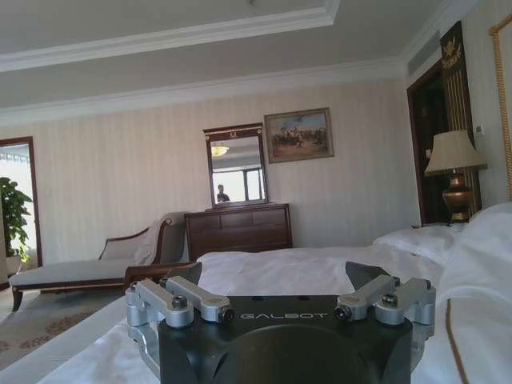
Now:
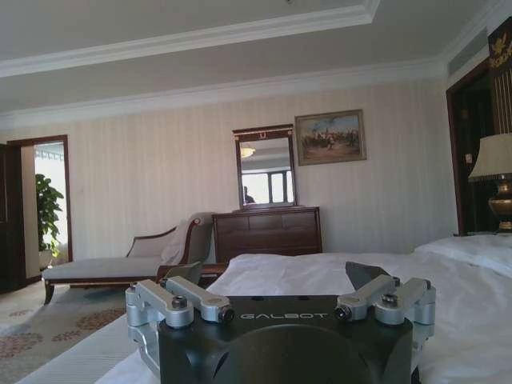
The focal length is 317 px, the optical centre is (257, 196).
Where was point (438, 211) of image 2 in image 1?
[401, 204]
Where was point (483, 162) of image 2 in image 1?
[437, 157]
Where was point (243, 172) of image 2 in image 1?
[214, 171]
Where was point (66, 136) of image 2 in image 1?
[31, 138]
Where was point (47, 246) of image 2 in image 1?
[15, 251]
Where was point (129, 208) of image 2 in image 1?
[100, 210]
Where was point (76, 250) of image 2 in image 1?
[46, 254]
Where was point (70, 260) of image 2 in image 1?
[40, 265]
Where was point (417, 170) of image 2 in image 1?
[381, 165]
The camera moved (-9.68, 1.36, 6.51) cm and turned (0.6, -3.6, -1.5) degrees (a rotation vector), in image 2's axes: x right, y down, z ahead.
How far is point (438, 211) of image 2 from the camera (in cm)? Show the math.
Same point in image 1: (401, 204)
Lens distortion: small
Without the rotation = (401, 204) rotated by (-0.6, 3.6, 1.5) degrees = (426, 212)
Shift in x = 426 - 438 = -12 px
Pixels from centre = 426 - 257 = 169 px
Depth = (focal length * move right - pixels from centre * move ahead) / shift = (317 * (-9.68) - 169 * 6.51) / (-12) = (-3068.56 - 1100.19) / (-12) = -4168.75 / (-12) = 347.4 cm
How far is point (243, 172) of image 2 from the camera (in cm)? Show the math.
Same point in image 1: (214, 171)
Lens distortion: small
Without the rotation = (214, 171) rotated by (-0.6, 3.6, 1.5) degrees = (235, 174)
Shift in x = 235 - 243 = -8 px, too small to triangulate
Depth by eye: about 384.9 cm
